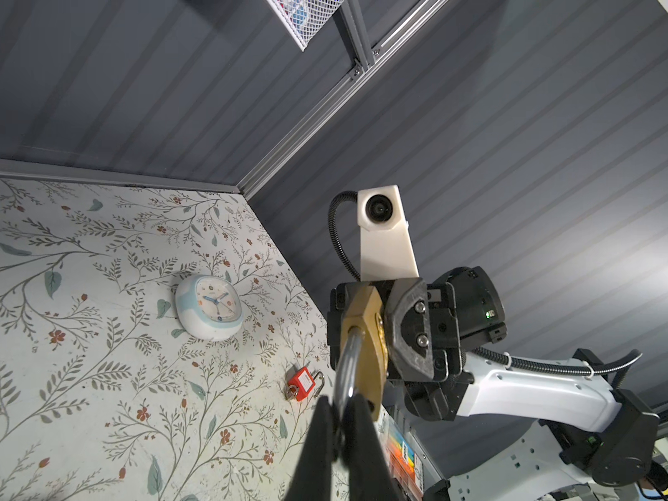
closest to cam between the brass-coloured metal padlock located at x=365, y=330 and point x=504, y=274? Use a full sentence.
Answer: In the comparison between the brass-coloured metal padlock located at x=365, y=330 and point x=504, y=274, the closer to the camera is the brass-coloured metal padlock located at x=365, y=330.
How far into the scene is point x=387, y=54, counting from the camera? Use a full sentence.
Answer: Measured from the camera, point x=387, y=54 is 26.5 in away.
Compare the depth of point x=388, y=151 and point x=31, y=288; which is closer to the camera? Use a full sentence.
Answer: Of point x=388, y=151 and point x=31, y=288, the one in front from the camera's view is point x=31, y=288.
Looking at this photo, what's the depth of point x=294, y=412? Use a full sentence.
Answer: Along the camera's viewing axis, point x=294, y=412 is 19.1 in out.
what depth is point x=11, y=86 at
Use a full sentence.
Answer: The depth of point x=11, y=86 is 12.3 in.
